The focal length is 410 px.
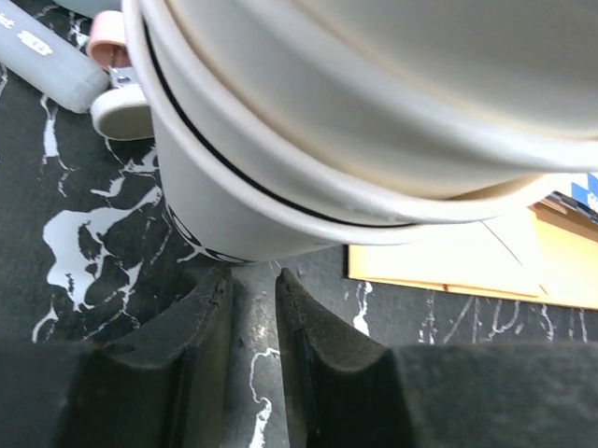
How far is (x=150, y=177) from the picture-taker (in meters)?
0.169

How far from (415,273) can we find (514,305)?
0.216 feet

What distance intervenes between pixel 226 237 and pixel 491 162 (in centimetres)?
7.4

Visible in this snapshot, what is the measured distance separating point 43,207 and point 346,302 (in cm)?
13.5

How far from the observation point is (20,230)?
14.5cm

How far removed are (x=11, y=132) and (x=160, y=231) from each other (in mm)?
72

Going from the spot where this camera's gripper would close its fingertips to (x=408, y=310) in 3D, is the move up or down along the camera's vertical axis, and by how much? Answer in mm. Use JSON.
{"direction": "down", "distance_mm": 22}

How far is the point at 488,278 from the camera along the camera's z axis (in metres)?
0.208

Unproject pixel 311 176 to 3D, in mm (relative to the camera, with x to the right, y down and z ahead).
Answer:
(2, -6, 55)

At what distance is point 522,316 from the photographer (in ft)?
0.728

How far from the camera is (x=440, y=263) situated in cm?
20.2

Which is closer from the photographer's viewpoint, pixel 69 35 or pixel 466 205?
pixel 466 205

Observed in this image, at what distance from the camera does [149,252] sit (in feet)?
0.528

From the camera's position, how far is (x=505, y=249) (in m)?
0.216

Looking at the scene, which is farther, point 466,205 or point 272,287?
point 272,287

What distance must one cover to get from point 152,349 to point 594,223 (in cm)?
24.0

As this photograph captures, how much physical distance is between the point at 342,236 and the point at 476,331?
0.169 meters

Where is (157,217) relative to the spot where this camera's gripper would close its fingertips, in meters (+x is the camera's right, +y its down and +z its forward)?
(-0.042, -0.022, 0.017)

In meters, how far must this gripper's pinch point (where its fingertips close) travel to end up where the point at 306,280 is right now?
0.041

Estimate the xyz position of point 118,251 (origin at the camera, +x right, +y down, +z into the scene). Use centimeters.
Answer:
(-7.3, 1.1, 15.6)

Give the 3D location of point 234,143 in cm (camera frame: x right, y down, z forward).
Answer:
(-0.9, -1.2, 5.8)

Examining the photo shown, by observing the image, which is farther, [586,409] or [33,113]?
[33,113]

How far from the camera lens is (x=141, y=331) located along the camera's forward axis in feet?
0.273

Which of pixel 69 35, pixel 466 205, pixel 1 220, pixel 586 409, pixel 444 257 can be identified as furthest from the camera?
pixel 444 257

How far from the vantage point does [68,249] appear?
15.0 cm

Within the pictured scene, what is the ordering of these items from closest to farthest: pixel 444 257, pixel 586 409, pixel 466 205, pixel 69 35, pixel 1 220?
pixel 586 409 < pixel 466 205 < pixel 1 220 < pixel 69 35 < pixel 444 257

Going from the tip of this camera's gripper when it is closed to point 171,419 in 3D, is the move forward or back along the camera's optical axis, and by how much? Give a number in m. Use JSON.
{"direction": "back", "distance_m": 0.090}
